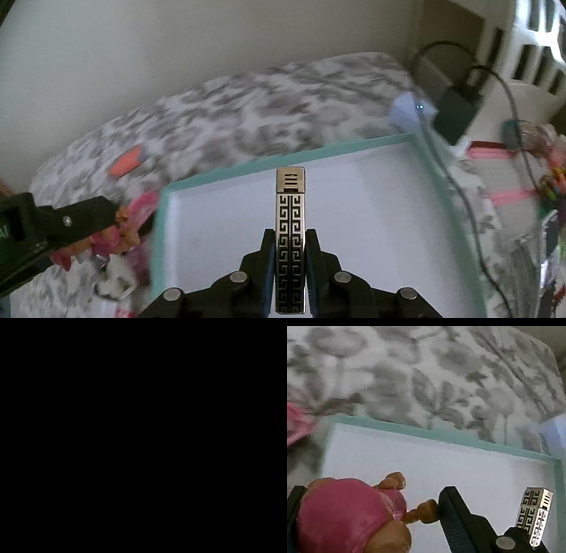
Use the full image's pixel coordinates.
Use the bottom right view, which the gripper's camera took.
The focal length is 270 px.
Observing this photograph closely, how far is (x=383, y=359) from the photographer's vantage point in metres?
0.290

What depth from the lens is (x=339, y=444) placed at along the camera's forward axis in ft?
0.765

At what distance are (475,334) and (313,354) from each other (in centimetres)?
24.9

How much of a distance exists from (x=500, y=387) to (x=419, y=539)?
23.6 cm

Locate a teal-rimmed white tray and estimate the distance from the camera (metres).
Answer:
[442,439], 0.264 metres

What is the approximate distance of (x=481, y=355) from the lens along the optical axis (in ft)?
1.222

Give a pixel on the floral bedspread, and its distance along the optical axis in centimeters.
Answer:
[373,333], 29.9 centimeters

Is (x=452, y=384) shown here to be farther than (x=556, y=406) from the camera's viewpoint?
No

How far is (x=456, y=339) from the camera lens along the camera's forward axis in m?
0.358

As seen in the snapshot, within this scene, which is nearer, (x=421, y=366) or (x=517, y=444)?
(x=421, y=366)

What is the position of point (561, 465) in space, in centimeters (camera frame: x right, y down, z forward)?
(18.5, 3.6, 32.6)

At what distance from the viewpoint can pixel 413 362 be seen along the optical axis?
0.309 metres

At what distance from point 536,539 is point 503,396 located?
0.218 m

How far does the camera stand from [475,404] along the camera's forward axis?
0.325 m

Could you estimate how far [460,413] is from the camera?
1.031ft

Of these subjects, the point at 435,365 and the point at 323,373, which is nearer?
the point at 323,373

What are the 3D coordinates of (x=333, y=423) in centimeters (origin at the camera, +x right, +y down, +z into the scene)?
(-7.6, -1.3, 21.0)

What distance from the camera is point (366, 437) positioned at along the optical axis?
246 millimetres

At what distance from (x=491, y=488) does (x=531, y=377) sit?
8.86 inches
